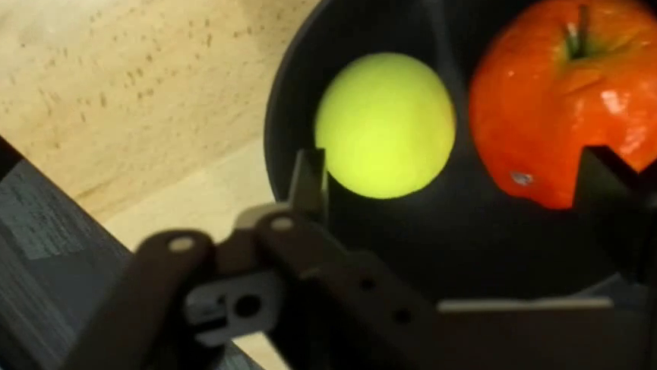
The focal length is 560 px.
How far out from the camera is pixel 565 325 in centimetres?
8.7

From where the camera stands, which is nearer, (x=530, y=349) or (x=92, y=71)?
(x=530, y=349)

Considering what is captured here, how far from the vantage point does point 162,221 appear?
1.028 ft

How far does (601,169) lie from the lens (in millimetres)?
142

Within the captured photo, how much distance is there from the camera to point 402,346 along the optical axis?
0.076 meters

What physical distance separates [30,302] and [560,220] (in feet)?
5.646

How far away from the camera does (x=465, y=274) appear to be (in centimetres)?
26.1

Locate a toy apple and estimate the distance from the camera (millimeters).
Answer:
[573, 90], 172 millimeters

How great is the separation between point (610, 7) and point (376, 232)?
5.40 inches

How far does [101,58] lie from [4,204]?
1402 millimetres

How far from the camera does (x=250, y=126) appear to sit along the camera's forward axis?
274 millimetres

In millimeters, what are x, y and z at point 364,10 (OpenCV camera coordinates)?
(14, -69, 216)

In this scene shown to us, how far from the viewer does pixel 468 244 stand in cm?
27.1

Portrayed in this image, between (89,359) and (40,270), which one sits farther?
(40,270)

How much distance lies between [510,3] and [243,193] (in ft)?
0.532

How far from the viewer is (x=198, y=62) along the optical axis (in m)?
0.256

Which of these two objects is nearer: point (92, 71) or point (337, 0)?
point (337, 0)

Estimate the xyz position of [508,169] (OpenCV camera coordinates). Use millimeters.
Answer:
(68, -6, 204)
